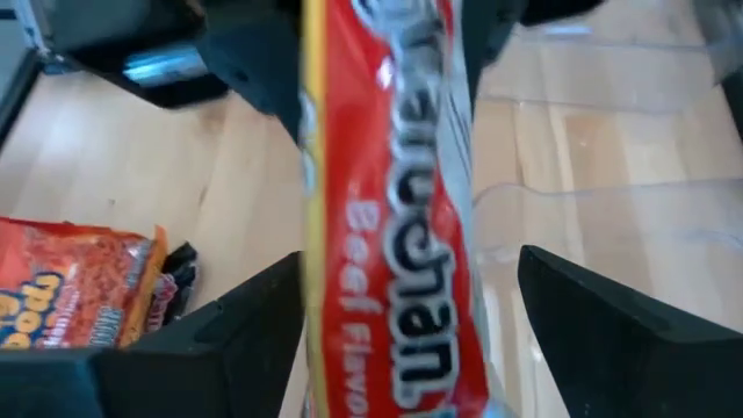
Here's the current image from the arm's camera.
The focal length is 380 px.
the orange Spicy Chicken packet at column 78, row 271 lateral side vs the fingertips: Left
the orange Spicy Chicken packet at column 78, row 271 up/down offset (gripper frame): Down: 7.3 cm
